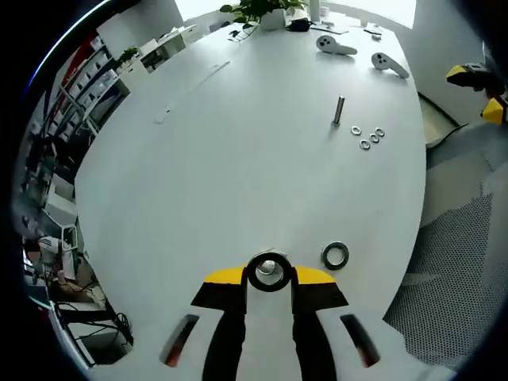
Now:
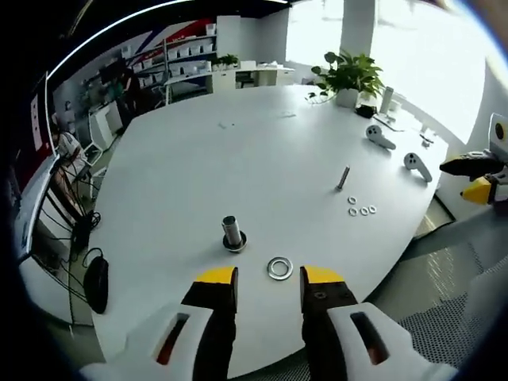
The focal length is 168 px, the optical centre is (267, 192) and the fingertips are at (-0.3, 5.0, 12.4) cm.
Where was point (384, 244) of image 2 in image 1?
[408, 167]
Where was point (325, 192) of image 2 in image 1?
[325, 133]
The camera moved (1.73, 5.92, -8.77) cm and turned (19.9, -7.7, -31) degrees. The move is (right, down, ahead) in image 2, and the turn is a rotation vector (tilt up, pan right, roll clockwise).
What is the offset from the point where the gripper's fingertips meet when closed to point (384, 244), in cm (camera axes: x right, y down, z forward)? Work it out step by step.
Match in image 1: (408, 167)
Lens distortion: too large to triangulate
Depth ≈ 23.9 cm
Right of the camera ≈ 21.2 cm
Down from the camera ≈ 9.4 cm
From the fingertips = (right, down, depth) - fingertips = (21.2, 9.4, 23.9) - (-0.3, 5.0, 12.4) = (21.5, 4.4, 11.5) cm
If I closed now, would that point be between the fingertips? no
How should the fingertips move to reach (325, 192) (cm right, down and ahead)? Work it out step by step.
Match in image 1: (325, 133)
Lens distortion: small
Corrected for the turn = (325, 133) rotated by (-19.9, 7.7, 31) degrees = (357, 234)
Disparity in y = 234 - 192 = 42 px
Pixels from centre = 234 - 192 = 42 px
Depth = (focal length · move down - pixels from centre · move ahead) / disparity = (168 · 5.92 - 42 · (-8.77)) / 42 = (994.56 - (-368.34)) / 42 = 1362.9 / 42 = 32.5 cm
Right of the camera ≈ 11.8 cm
Down from the camera ≈ -0.1 cm
From the fingertips = (right, down, depth) - fingertips = (11.8, -0.1, 32.5) - (-0.3, 5.0, 12.4) = (12.1, -5.1, 20.1) cm
If I closed now, would that point be between the fingertips? no
